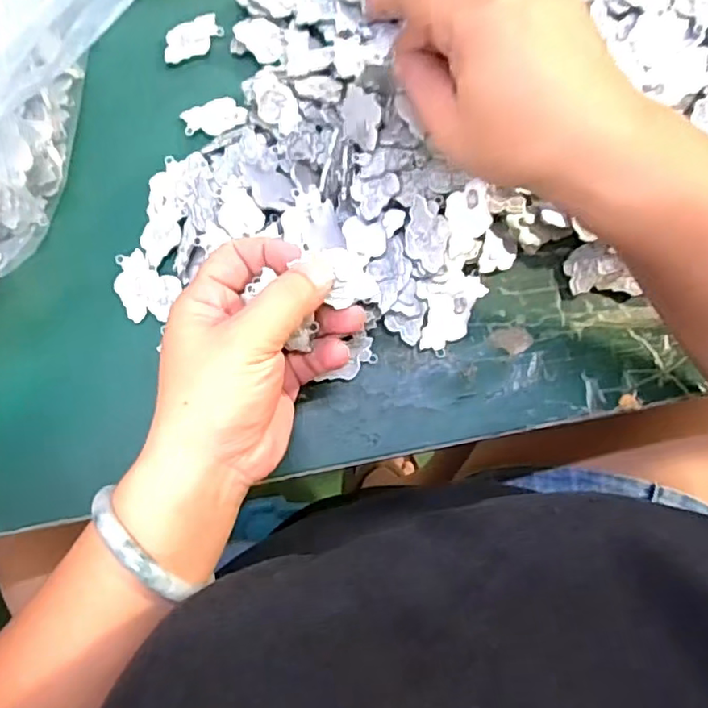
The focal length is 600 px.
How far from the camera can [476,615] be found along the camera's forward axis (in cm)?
18.6

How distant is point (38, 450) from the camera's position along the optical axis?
310 mm

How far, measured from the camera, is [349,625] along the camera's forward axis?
0.19 m

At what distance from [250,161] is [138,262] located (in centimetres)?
8.2

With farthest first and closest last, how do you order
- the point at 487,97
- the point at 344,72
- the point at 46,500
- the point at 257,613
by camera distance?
the point at 344,72 > the point at 46,500 > the point at 487,97 > the point at 257,613

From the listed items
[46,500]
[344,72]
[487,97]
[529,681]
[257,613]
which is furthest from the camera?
[344,72]

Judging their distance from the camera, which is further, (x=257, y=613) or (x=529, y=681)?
(x=257, y=613)

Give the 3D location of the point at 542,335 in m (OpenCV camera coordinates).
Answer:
(0.097, -0.007, 0.339)

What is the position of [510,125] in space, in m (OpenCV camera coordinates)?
(0.057, -0.085, 0.251)

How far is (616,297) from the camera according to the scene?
34.8cm

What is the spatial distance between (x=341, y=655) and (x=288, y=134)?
0.845 feet

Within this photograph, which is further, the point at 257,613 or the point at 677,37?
the point at 677,37

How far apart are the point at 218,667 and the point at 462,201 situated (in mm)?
248

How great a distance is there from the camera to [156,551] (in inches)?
8.97

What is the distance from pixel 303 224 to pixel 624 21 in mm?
186

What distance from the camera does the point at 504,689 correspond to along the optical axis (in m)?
0.16

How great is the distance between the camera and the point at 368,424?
32.3 cm

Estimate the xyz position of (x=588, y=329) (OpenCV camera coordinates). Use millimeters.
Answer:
(121, -10, 342)

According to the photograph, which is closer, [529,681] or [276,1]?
[529,681]

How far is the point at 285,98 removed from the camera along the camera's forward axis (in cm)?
33.5

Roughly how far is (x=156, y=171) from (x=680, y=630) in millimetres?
324

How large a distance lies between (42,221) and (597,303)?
12.24 inches

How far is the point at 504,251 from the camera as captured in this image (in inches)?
13.56
